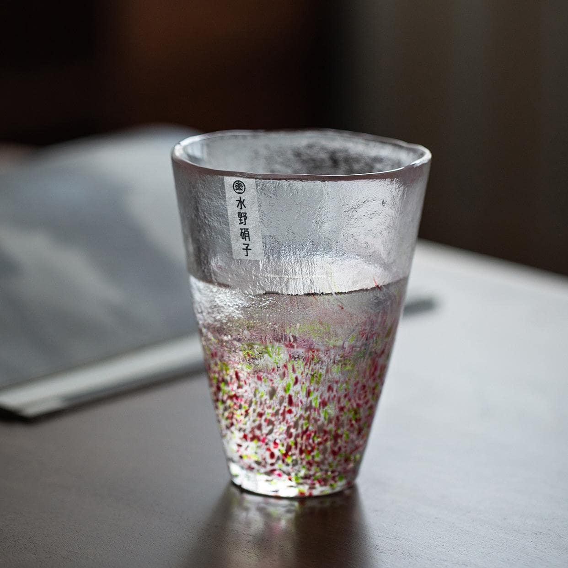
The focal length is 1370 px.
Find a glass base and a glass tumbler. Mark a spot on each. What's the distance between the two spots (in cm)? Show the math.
Glass base: at (280, 484), depth ≈ 45.7 cm
Glass tumbler: at (297, 292), depth ≈ 43.2 cm
Difference in the image plane ≈ 6.4 cm
Depth difference = 45.7 - 43.2 = 2.5 cm
Straight-line distance = √(difference in the image plane² + depth difference²) = √(6.4² + 2.5²) = 6.9 cm
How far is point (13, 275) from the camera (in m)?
0.57
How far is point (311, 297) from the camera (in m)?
0.43
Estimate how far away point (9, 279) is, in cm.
57.1
